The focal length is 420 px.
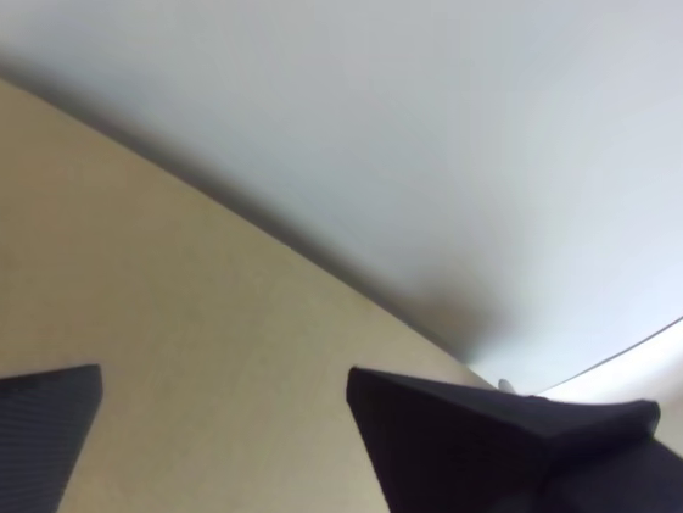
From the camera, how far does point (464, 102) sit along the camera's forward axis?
513 millimetres

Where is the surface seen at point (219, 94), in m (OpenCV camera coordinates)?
(-0.144, -0.206, 0.486)

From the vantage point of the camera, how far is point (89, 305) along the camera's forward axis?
29.3cm

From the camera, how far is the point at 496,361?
1023mm

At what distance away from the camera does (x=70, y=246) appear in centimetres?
30.3

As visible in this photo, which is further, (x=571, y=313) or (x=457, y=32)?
(x=571, y=313)

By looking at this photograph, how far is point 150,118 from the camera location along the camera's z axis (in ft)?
1.638

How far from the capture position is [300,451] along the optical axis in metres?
0.387

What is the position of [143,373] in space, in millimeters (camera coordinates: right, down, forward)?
(-157, 96, 303)

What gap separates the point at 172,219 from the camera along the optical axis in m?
0.407

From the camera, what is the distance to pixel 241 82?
478 mm

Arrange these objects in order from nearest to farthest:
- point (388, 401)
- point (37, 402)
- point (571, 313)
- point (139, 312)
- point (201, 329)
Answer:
point (37, 402) → point (388, 401) → point (139, 312) → point (201, 329) → point (571, 313)

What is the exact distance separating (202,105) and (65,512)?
0.479 metres

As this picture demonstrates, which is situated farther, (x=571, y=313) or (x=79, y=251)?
(x=571, y=313)

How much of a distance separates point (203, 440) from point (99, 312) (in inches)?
5.52

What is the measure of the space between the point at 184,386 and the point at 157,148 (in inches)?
14.24

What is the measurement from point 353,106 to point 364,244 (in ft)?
0.831

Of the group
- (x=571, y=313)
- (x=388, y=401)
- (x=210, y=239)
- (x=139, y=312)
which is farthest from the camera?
(x=571, y=313)

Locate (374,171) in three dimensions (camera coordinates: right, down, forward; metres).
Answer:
(0.050, -0.120, 0.593)

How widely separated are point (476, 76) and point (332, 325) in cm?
36.7

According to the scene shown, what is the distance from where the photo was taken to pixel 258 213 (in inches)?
25.27

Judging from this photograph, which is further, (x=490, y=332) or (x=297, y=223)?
(x=490, y=332)

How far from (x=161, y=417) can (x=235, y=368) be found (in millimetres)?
95
